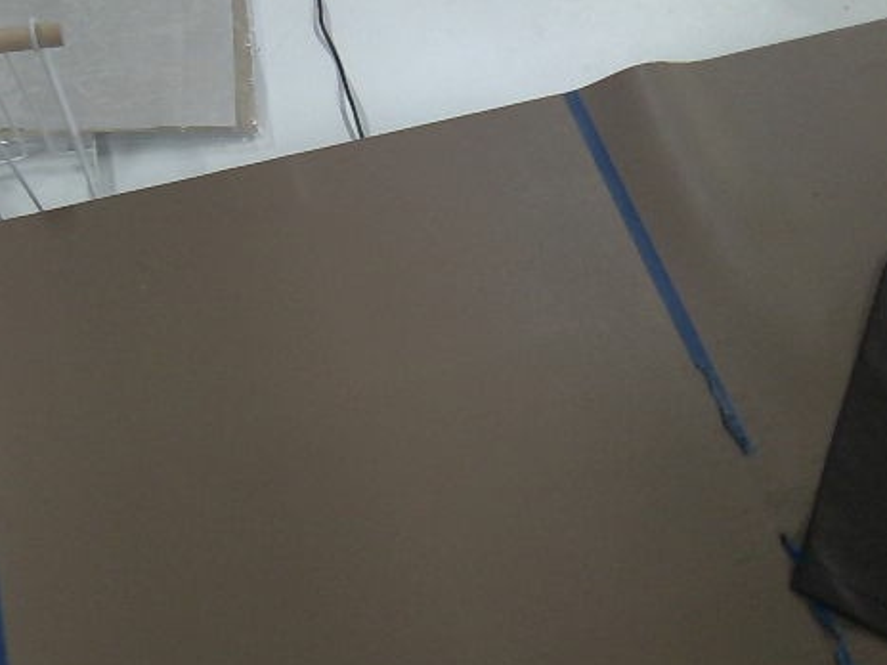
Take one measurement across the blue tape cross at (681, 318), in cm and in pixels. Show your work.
Actual size ≈ 25.5 cm
Opposite edges: (569, 95), (749, 454)
Apparent size = √((749 - 569)² + (454 - 95)²) = 402 px
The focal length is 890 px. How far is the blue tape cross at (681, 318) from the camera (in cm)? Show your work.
Distance from the camera = focal length × actual size / apparent size = 890 × 25.5 / 402 = 56.5 cm
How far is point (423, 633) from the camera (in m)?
0.448
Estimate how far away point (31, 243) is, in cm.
52.7
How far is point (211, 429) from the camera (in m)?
0.487
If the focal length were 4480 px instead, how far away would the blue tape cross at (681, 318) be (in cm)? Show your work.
Distance from the camera = focal length × actual size / apparent size = 4480 × 25.5 / 402 = 284.2 cm
